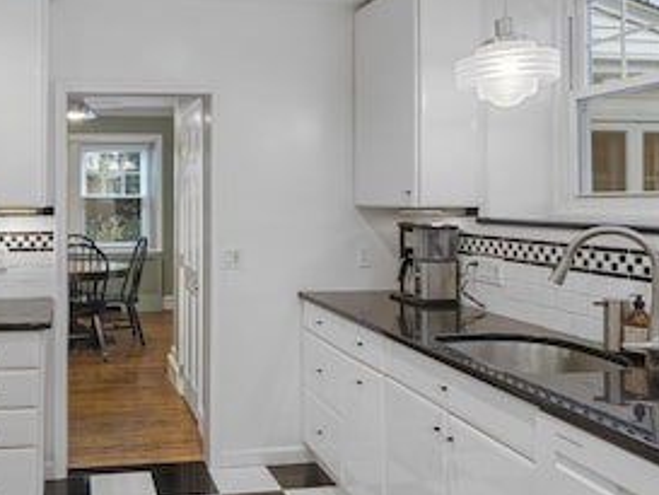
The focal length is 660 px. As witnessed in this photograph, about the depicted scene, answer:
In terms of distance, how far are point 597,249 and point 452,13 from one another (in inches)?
47.8

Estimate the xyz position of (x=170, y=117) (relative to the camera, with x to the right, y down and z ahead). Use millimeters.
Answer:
(-1841, -1499, 7357)

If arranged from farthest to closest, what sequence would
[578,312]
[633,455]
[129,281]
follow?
[129,281] → [578,312] → [633,455]

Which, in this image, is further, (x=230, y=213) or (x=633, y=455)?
(x=230, y=213)

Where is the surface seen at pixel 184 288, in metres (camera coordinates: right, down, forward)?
(-0.99, 0.27, 4.36)

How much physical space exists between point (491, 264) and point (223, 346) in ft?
4.31

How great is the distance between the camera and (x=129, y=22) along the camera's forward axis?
3146 millimetres

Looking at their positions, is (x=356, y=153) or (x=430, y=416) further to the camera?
(x=356, y=153)

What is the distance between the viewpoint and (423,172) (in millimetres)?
3125

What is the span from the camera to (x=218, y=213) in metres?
3.36

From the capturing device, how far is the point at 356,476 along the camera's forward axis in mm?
2907

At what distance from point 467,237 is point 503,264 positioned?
0.36 meters

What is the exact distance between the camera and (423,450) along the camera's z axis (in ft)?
7.83

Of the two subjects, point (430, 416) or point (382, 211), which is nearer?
point (430, 416)

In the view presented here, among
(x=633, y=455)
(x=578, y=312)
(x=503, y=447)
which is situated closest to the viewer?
(x=633, y=455)

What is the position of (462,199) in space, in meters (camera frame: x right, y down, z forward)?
(0.54, -0.22, 3.21)

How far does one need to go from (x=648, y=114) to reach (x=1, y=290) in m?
2.80

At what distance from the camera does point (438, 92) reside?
312 cm

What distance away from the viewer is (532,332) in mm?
2757

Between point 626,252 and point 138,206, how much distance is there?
5.88 metres

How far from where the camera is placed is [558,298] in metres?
2.82

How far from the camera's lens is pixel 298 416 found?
11.7 ft

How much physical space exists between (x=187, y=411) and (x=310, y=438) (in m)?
1.08
